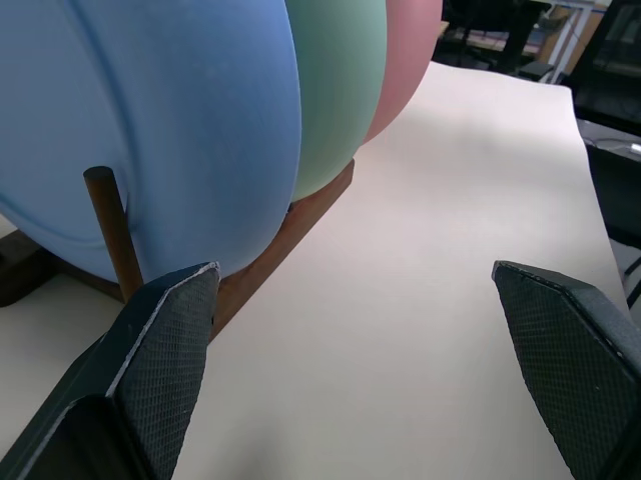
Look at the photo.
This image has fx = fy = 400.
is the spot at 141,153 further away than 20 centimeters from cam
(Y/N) N.
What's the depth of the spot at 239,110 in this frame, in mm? 97 millimeters.
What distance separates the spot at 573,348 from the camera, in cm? 6.9 centimeters.
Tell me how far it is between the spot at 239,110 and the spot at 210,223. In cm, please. 3.4 centimeters.
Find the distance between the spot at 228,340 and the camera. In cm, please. 18.1 centimeters.
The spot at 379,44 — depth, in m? 0.152 meters.
